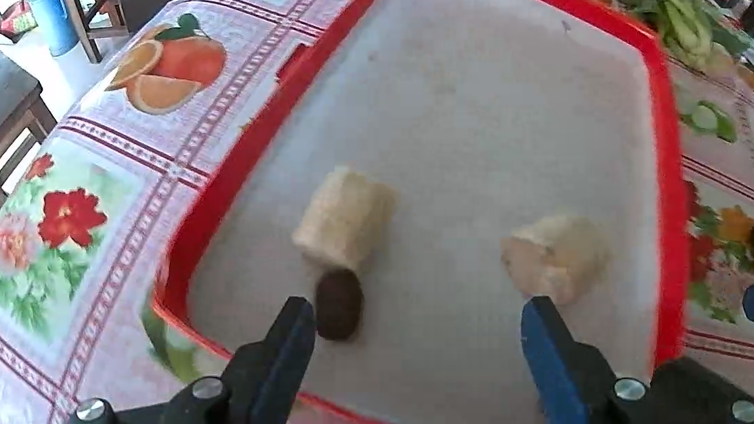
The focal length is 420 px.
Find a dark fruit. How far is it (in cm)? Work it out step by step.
Location: (340, 299)
Endpoints: (339, 269), (339, 340)
Apparent size = 340 - 269 = 71 px
Actual size ≈ 2.7 cm
Depth = focal length × actual size / apparent size = 420 × 2.7 / 71 = 16.0 cm
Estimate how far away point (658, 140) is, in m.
0.231
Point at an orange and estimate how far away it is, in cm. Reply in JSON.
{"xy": [152, 94], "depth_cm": 19.6}
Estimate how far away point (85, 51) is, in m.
1.122
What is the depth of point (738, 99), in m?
0.305
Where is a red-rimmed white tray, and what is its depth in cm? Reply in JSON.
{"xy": [478, 87], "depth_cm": 24.1}
